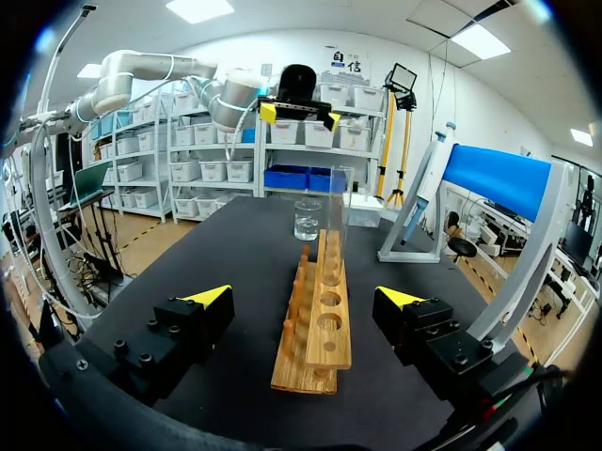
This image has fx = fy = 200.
Q1. nearer the camera? the spot at (146, 159) or the tube near (336, 216)
(A) the spot at (146, 159)
(B) the tube near (336, 216)
A1. B

Q2. nearer the camera? the rack near (319, 318) or the spot at (335, 92)
(A) the spot at (335, 92)
(B) the rack near (319, 318)
A2. B

Q3. nearer the camera? the spot at (315, 106) or the spot at (180, 97)
(A) the spot at (180, 97)
(B) the spot at (315, 106)
A3. B

Q4. nearer the camera? the spot at (153, 196) or the spot at (347, 345)
(A) the spot at (153, 196)
(B) the spot at (347, 345)
A4. B

Q5. Quick one: depth of the spot at (337, 306)?
(A) 17.4 cm
(B) 44.9 cm
(C) 72.1 cm
(D) 28.0 cm
A5. A

Q6. Tell me how far it is between the rack near (319, 318) and the spot at (337, 306).
(A) 0.6 cm
(B) 2.3 cm
(C) 4.5 cm
(D) 1.1 cm
A6. B

Q7. Quick check: how far is the tube near (336, 216) from the spot at (347, 345)?
(A) 11.2 cm
(B) 21.2 cm
A7. A

